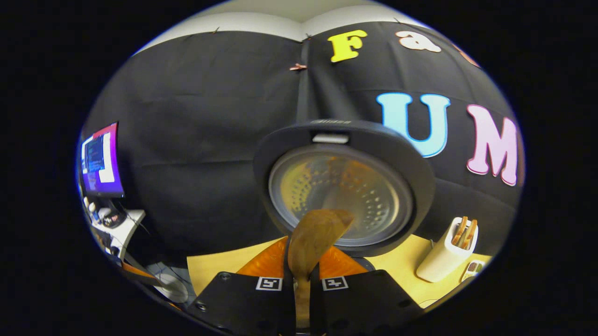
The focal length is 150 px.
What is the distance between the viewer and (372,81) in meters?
0.560

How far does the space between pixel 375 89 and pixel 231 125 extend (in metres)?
0.836

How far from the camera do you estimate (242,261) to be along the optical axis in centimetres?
37.3

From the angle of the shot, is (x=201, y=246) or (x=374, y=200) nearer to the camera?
(x=374, y=200)

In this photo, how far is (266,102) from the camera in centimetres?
87.6

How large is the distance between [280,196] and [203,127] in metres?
0.768

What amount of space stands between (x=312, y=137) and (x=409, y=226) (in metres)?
0.167

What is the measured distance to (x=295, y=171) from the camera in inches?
7.38

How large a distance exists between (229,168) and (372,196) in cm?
86.0

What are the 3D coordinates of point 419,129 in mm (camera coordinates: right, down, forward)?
(528, -214, 478)

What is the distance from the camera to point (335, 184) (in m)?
0.164

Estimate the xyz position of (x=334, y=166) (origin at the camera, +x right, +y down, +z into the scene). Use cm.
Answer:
(3.5, -0.6, 14.7)

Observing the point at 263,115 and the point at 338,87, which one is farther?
the point at 263,115

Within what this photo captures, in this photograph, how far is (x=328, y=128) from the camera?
0.390 ft

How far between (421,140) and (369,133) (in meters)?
0.626

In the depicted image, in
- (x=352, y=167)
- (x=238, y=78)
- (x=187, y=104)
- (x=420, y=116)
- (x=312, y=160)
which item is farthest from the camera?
(x=238, y=78)

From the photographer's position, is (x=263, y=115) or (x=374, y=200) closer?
(x=374, y=200)

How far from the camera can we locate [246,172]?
916 millimetres

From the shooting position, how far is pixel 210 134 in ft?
2.379

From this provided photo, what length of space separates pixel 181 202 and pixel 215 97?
74.8cm

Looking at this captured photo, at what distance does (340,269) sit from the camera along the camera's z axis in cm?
7.4

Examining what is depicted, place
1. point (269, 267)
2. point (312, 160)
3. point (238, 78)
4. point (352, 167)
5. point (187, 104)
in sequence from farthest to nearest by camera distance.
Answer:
point (238, 78)
point (187, 104)
point (312, 160)
point (352, 167)
point (269, 267)

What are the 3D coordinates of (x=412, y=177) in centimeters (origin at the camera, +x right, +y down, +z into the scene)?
(9.9, 0.5, 10.3)
